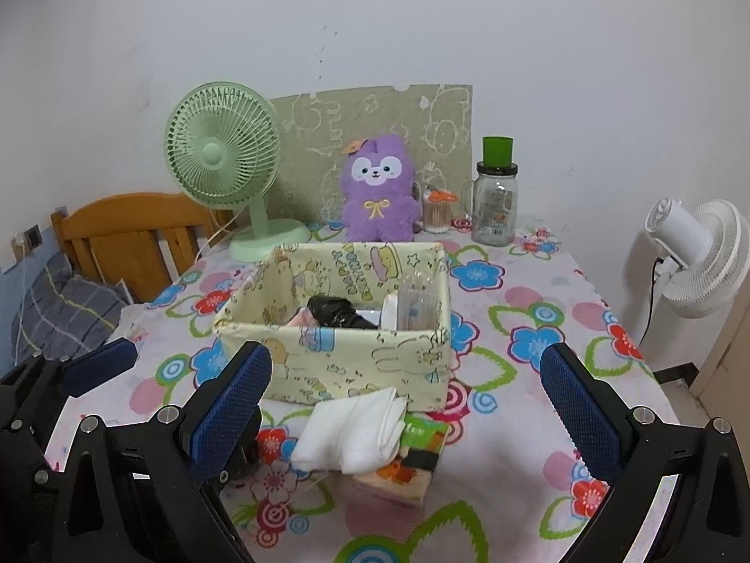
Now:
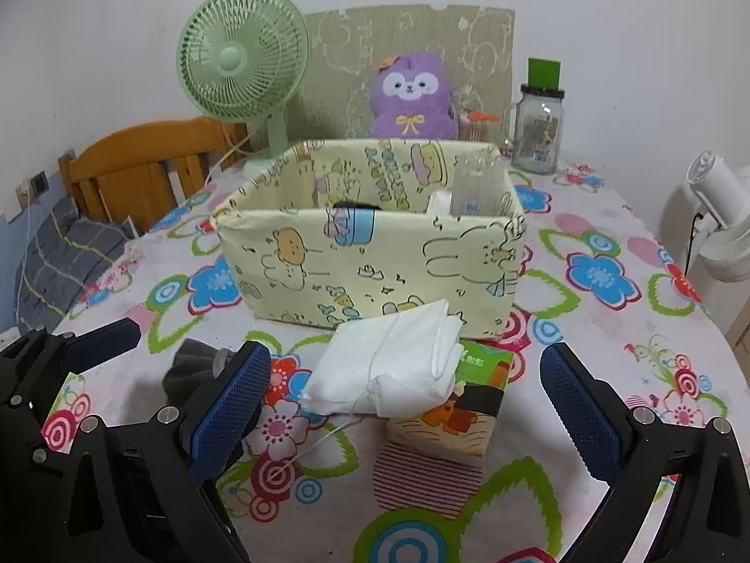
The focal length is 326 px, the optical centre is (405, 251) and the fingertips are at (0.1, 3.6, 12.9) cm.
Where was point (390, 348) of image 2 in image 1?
[351, 426]
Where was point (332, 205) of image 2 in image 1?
[308, 298]
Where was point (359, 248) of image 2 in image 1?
[326, 354]
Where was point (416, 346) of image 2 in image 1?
[369, 424]
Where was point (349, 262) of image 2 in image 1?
[319, 362]
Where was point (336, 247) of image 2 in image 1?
[309, 352]
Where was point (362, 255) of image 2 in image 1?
[328, 358]
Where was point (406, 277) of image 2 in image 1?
[362, 372]
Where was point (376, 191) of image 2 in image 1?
[344, 286]
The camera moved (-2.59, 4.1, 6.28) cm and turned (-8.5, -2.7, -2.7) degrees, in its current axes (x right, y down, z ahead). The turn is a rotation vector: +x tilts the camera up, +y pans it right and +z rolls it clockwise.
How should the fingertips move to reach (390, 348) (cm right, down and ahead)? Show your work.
Match in image 1: (351, 426)
Lens distortion: too large to triangulate
Depth by eye ≈ 16.2 cm
Right of the camera ≈ -0.7 cm
Down from the camera ≈ 5.0 cm
Offset = (right, down, depth) − fingertips = (-0.7, 5.0, 16.2) − (0.1, 3.6, 12.9) = (-0.8, 1.4, 3.3) cm
Between the fingers? no
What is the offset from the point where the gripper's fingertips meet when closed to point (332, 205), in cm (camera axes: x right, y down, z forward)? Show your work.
Match in image 1: (308, 298)
Lens distortion: too large to triangulate
Depth by eye ≈ 33.3 cm
Right of the camera ≈ -7.6 cm
Down from the camera ≈ -4.9 cm
Offset = (right, down, depth) − fingertips = (-7.6, -4.9, 33.3) − (0.1, 3.6, 12.9) = (-7.7, -8.5, 20.4) cm
Between the fingers? no
